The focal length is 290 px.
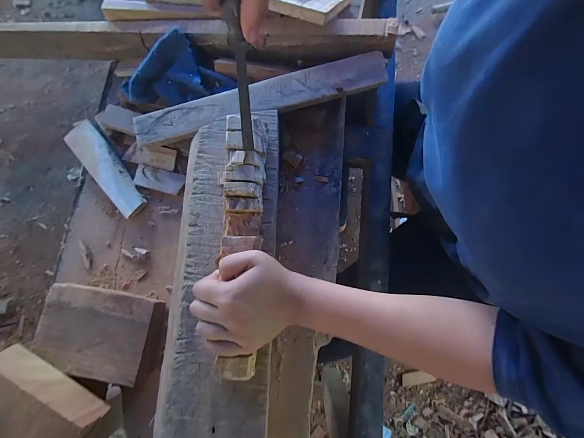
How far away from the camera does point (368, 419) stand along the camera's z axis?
0.391 metres

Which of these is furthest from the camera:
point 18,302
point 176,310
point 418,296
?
point 18,302

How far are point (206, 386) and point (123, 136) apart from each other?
0.402m

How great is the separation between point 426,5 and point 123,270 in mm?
1646

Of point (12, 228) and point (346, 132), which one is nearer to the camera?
point (346, 132)

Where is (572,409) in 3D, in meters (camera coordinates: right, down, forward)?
(0.212, 0.144, 0.217)

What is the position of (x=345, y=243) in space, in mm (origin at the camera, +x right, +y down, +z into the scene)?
(208, 96, 1115)

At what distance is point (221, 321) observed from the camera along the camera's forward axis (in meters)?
0.278

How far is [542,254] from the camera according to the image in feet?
0.633

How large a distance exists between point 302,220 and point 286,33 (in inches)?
10.96

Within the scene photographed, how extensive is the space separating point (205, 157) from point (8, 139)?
1.529m

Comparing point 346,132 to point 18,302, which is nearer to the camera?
point 346,132

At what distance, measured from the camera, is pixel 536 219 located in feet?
0.618

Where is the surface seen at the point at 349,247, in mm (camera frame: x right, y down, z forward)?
(224, 110, 1110)

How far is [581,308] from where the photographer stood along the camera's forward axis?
18.2 cm

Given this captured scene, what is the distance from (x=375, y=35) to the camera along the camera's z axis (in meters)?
0.400

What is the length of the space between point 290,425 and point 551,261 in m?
0.356

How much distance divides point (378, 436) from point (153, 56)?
63.9cm

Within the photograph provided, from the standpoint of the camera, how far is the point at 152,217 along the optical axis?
45.3cm

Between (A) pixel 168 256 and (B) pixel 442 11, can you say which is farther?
(B) pixel 442 11

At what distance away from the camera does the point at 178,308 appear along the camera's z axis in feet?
1.136

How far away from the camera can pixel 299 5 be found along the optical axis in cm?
39.1

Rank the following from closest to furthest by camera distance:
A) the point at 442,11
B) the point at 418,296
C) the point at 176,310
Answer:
1. the point at 418,296
2. the point at 176,310
3. the point at 442,11
